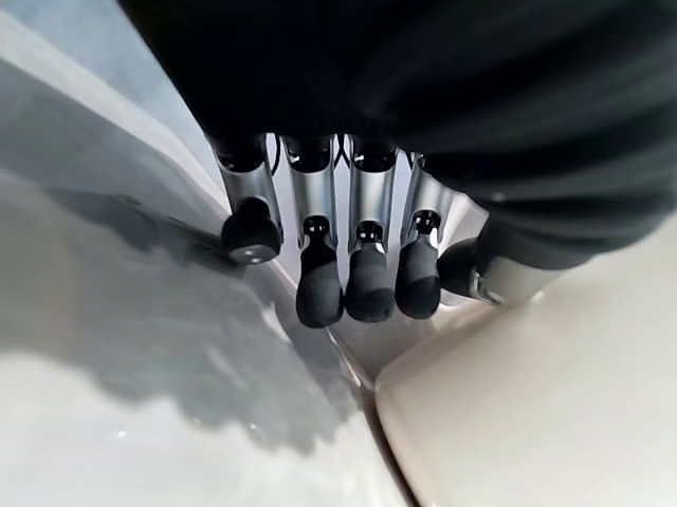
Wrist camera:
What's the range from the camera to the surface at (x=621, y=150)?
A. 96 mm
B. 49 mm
B
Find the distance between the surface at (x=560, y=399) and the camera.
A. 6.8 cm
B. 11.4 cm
B
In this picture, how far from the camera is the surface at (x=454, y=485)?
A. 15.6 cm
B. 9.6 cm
B
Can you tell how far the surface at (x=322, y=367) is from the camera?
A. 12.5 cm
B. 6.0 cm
A
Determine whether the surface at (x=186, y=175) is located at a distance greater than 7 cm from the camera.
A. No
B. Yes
B
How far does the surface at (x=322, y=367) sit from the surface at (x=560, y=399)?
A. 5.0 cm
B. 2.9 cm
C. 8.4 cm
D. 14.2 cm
C
